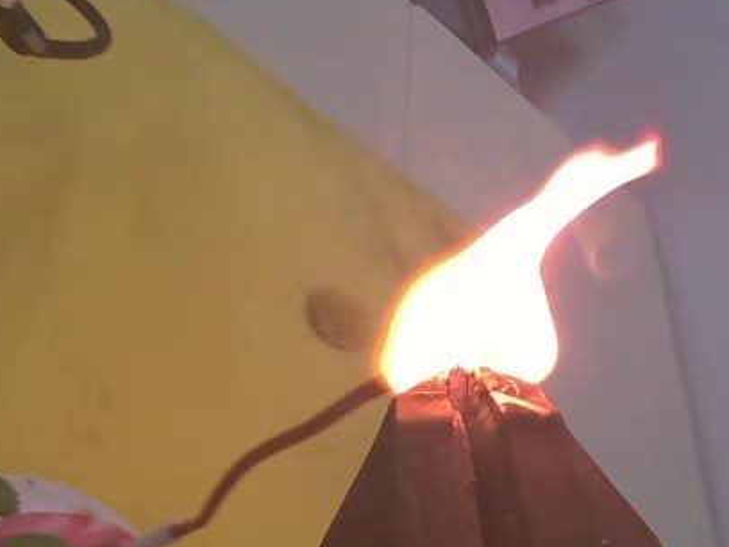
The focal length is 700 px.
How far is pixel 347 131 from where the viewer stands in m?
0.469

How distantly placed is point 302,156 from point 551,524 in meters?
0.375

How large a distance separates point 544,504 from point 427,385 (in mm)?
27

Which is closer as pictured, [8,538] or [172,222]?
[8,538]

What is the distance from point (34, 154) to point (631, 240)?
651 mm

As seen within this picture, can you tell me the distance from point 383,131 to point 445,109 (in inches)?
4.46

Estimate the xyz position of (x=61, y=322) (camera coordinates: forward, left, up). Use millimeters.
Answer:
(269, 113, -19)

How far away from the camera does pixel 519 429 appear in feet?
0.247

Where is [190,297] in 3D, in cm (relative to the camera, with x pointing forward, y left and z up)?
(31.6, 7.7, -1.1)

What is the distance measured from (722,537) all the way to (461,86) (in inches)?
18.56

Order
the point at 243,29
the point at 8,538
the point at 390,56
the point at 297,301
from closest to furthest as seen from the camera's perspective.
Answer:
the point at 8,538 < the point at 297,301 < the point at 243,29 < the point at 390,56

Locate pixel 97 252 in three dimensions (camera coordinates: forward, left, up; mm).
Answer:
(295, 109, 8)

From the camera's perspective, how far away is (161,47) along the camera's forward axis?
0.383 metres

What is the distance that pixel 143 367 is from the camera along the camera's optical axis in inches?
11.15

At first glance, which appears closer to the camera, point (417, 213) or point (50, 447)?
point (50, 447)

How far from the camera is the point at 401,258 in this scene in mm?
445

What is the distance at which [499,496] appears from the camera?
70 mm

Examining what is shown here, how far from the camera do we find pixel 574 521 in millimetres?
65

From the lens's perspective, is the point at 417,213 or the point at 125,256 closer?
the point at 125,256

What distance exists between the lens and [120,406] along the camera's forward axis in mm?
268

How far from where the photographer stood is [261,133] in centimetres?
40.7

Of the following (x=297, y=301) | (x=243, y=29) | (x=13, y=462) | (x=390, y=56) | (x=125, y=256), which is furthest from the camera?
(x=390, y=56)

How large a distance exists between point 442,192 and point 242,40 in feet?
0.578
